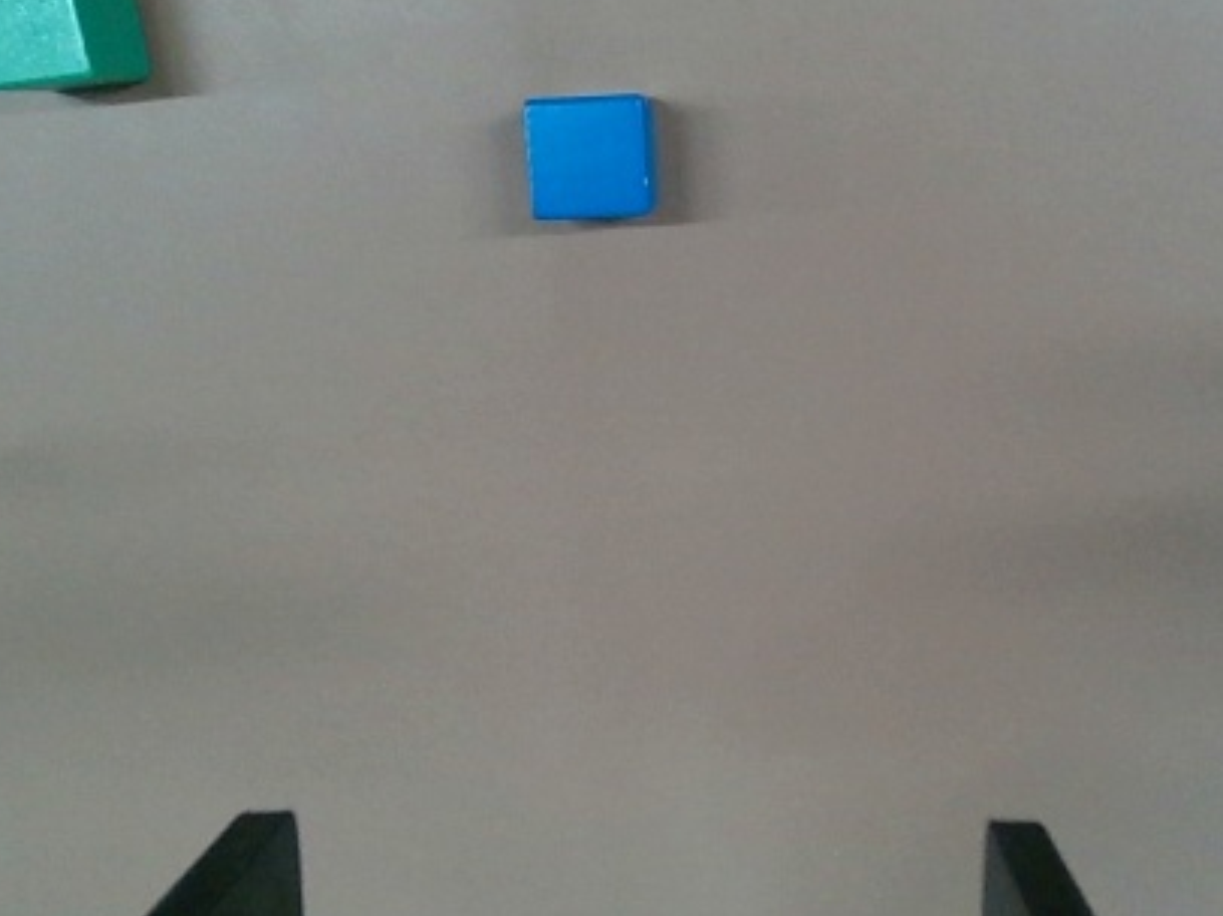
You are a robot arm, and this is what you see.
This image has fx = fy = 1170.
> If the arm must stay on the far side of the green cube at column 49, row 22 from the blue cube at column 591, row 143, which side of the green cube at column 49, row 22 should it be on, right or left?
left
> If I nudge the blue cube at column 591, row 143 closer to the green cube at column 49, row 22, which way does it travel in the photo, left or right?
left
